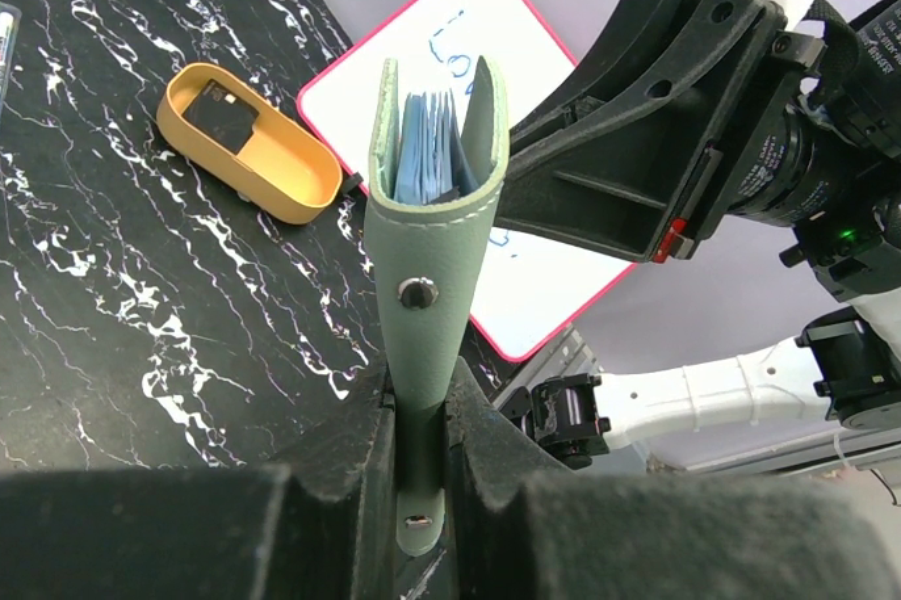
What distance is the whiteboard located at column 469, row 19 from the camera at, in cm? 67.3 cm.
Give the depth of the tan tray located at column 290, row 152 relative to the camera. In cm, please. 64.2 cm.
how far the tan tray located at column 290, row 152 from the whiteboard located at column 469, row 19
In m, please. 0.266 m.
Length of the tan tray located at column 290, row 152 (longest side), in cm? 19.5 cm.
